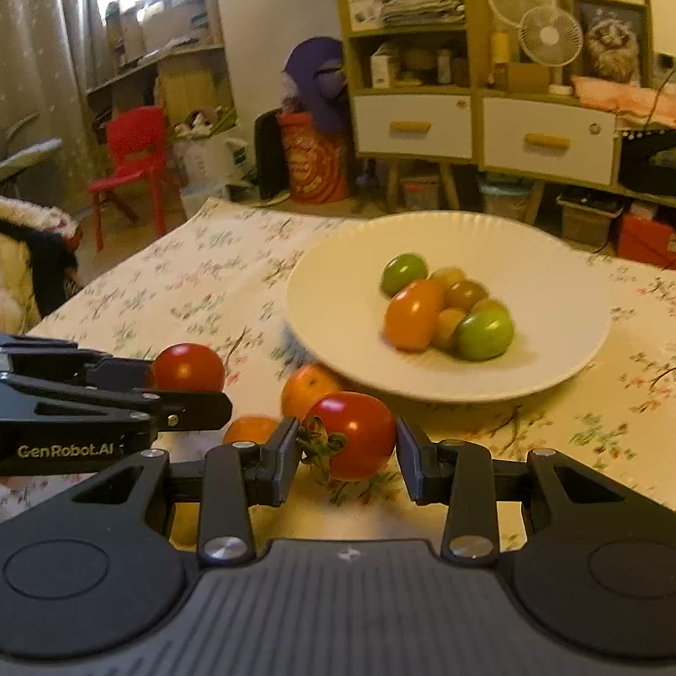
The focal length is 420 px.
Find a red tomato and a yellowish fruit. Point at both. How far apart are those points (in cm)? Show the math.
Red tomato: pixel (184, 367), depth ≈ 18.5 cm
Yellowish fruit: pixel (445, 336), depth ≈ 24.7 cm
Gap in the image plane ≈ 13.6 cm
Depth gap = 24.7 - 18.5 = 6.2 cm
Total distance = sqrt(gap in the image plane^2 + depth gap^2) = sqrt(13.6^2 + 6.2^2) = 14.9 cm
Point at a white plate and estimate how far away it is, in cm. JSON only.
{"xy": [557, 301], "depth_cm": 25.6}
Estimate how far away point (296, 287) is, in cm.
27.3
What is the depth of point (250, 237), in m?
0.452
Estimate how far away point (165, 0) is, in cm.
148.5
